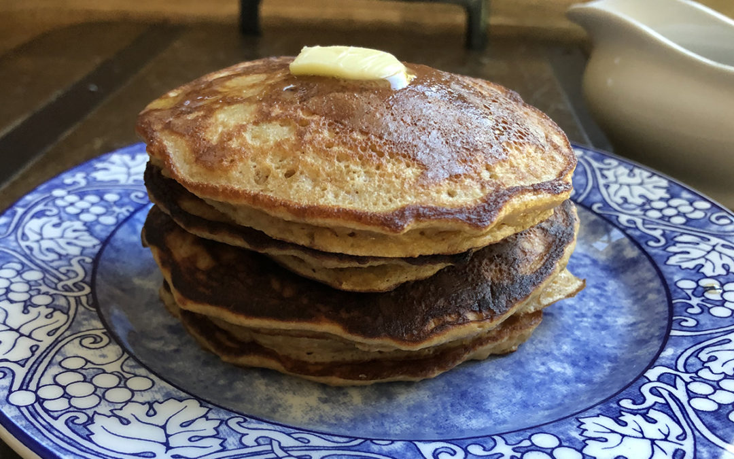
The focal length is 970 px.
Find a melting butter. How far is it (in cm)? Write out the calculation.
Pixel: (350, 64)
Edge pixels: (295, 58), (413, 77)
Apparent size = sqrt((413 - 295)^2 + (77 - 58)^2) = 120 px
Physical size ≈ 3.4 cm
Depth = focal length * physical size / apparent size = 970 * 3.4 / 120 = 27.5 cm
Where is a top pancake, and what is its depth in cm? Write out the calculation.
Pixel: (360, 148)
Edge pixels: (137, 128), (571, 166)
Apparent size = sqrt((571 - 137)^2 + (166 - 128)^2) = 436 px
Physical size ≈ 11.6 cm
Depth = focal length * physical size / apparent size = 970 * 11.6 / 436 = 25.8 cm
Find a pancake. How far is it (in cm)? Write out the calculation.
Pixel: (352, 311)
Edge pixels: (172, 290), (580, 285)
Apparent size = sqrt((580 - 172)^2 + (290 - 285)^2) = 408 px
Physical size ≈ 11.2 cm
Depth = focal length * physical size / apparent size = 970 * 11.2 / 408 = 26.6 cm
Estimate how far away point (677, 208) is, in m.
0.34
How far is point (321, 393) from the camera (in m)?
0.27
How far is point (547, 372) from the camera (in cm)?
28.1
